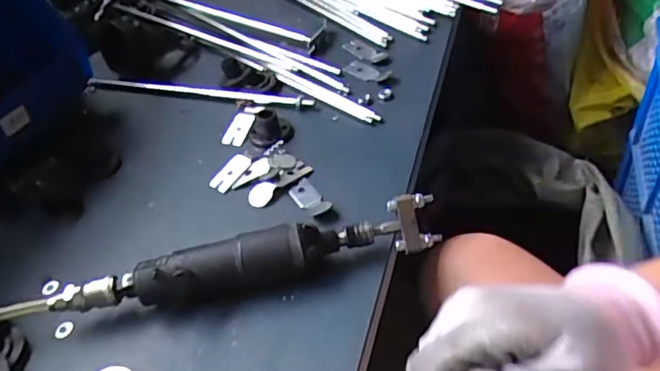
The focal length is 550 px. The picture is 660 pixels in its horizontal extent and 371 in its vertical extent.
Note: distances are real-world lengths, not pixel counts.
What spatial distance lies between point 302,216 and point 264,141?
10.5 centimetres

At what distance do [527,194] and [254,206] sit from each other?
0.471 meters

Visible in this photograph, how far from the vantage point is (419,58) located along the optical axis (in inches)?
24.91

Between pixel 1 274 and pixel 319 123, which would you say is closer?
pixel 1 274

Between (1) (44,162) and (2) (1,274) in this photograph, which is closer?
(2) (1,274)

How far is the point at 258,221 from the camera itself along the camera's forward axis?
48.2 centimetres

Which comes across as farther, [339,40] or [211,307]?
[339,40]

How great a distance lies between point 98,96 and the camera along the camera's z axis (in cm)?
65.5

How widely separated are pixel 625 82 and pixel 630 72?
1.8cm

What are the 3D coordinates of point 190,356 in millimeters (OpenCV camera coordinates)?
(-98, 120, 386)

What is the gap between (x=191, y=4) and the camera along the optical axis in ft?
2.471

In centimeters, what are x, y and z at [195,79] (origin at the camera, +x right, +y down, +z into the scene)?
(-16.2, -12.8, 66.1)

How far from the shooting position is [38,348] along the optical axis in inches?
16.27

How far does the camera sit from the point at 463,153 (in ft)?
2.665

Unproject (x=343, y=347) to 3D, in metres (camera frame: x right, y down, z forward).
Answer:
(0.009, 0.111, 0.376)

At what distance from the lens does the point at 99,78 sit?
26.26 inches

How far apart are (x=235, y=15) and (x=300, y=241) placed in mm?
420

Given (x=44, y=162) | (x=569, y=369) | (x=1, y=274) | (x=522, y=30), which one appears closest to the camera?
(x=569, y=369)

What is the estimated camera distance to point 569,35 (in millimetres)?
888

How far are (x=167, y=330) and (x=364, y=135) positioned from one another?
0.879 ft

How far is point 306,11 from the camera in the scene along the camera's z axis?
77.0 cm

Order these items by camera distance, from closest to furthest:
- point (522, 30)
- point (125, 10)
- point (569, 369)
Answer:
point (569, 369) → point (125, 10) → point (522, 30)

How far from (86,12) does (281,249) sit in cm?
54.9
